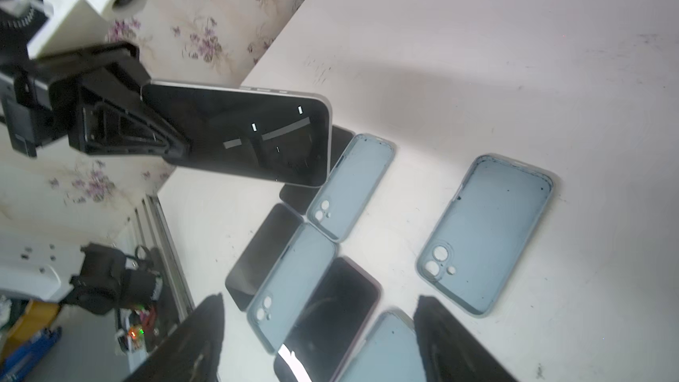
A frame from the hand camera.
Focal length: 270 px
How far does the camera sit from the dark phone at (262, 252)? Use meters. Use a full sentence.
The estimated depth of the dark phone at (262, 252) from the camera is 0.418 m.
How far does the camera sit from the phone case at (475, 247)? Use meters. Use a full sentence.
The estimated depth of the phone case at (475, 247) from the camera is 0.276 m.
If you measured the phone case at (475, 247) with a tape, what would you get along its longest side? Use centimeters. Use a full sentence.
The longest side of the phone case at (475, 247) is approximately 15.3 cm.
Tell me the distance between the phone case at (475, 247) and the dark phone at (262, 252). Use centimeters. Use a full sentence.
The dark phone at (262, 252) lies at a distance from the phone case at (475, 247) of about 28.9 cm.
